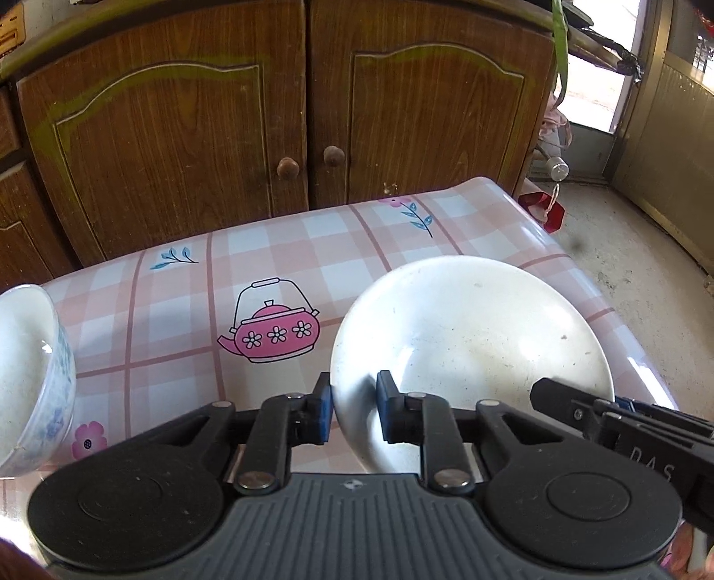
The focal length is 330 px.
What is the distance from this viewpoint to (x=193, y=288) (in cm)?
22.9

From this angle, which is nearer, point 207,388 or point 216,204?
point 207,388

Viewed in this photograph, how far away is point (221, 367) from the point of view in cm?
19.1

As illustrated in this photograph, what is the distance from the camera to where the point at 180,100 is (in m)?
0.286

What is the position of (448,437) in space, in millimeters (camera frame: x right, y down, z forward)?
(24, 34, 78)

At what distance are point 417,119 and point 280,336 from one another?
1.154ft

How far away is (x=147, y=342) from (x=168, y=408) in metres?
0.054

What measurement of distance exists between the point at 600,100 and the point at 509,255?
5.806 ft

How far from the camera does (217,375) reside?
0.187 metres

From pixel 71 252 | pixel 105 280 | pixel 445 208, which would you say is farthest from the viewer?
pixel 71 252

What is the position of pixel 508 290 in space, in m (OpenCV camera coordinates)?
(0.092, -0.008, 0.185)

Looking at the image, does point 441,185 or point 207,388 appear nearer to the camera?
point 207,388

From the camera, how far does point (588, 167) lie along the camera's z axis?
140.2 cm

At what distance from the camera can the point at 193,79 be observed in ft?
0.901

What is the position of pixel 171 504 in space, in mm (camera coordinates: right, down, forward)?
(-35, 38, 48)

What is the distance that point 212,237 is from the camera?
266 millimetres

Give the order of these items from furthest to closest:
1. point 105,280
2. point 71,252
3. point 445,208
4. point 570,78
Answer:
1. point 570,78
2. point 71,252
3. point 445,208
4. point 105,280

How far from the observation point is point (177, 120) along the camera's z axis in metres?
0.303

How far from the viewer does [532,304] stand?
7.01 inches

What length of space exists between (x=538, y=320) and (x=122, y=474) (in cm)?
20.3

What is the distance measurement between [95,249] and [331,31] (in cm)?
42.9

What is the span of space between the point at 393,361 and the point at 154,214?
38.2cm

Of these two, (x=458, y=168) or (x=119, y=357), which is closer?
(x=119, y=357)
